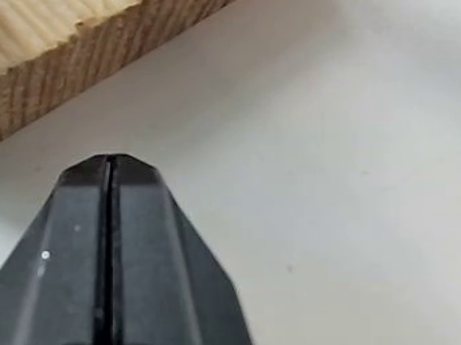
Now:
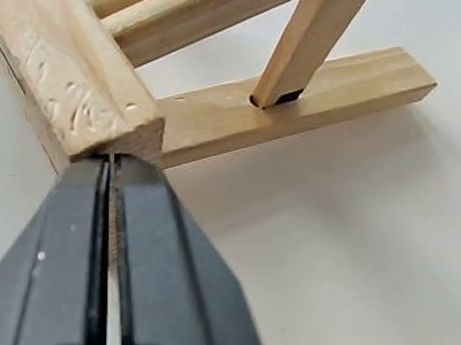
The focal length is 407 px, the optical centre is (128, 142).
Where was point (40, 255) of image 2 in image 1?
on the gripper
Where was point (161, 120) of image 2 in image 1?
moved
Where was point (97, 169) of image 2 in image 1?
on the gripper
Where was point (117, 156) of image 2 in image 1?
on the gripper
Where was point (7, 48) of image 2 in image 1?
moved
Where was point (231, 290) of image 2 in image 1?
on the gripper
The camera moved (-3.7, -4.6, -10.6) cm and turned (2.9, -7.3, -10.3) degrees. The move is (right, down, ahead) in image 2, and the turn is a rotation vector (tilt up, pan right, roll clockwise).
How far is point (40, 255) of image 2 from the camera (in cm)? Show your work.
Same point in image 1: it moves with the camera, so can't triangulate
Depth by eye ≈ 6.6 cm
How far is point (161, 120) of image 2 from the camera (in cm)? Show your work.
Same point in image 1: it moved, so can't triangulate
Depth by eye ≈ 9.6 cm
